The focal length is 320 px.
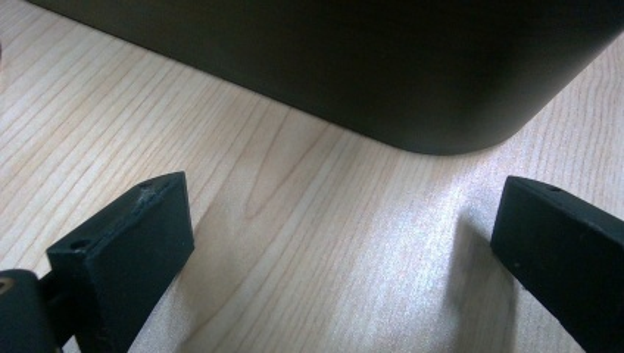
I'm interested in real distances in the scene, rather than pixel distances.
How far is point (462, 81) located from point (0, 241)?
138 mm

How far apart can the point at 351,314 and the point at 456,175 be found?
5.6cm

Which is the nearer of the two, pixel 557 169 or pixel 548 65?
pixel 548 65

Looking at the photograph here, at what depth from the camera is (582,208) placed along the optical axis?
65 mm

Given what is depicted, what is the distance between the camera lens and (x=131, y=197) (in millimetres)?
70

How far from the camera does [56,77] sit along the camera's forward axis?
0.402ft

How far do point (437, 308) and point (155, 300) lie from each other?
0.237ft

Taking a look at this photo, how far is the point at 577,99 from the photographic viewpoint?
0.387 feet

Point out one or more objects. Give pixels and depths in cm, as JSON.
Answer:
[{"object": "tray wall", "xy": [368, 59], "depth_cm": 8.0}]

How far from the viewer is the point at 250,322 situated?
86mm

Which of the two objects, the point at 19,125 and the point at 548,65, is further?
the point at 19,125

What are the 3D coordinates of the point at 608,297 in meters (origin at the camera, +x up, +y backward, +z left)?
(-0.022, -0.058, -0.054)

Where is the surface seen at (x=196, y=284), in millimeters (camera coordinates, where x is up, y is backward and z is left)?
(-31, -90, 33)

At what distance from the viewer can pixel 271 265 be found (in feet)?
0.304

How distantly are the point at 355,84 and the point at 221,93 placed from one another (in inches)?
2.14

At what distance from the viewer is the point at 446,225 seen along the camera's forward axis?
9.8 centimetres

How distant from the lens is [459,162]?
4.21 inches

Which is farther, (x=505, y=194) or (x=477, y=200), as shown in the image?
(x=477, y=200)
